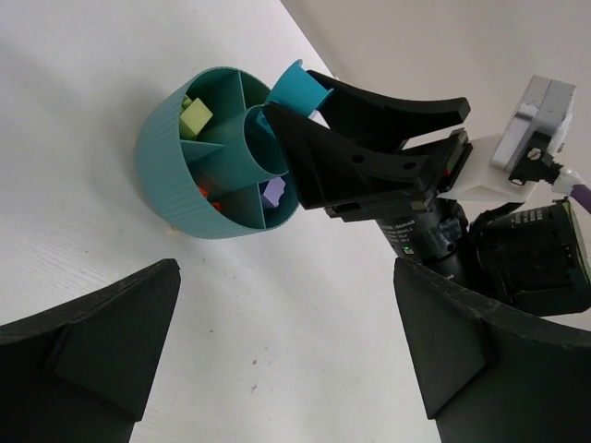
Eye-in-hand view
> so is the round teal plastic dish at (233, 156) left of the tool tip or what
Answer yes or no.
Yes
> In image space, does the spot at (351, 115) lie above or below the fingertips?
Above
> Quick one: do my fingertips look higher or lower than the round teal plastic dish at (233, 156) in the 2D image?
Lower
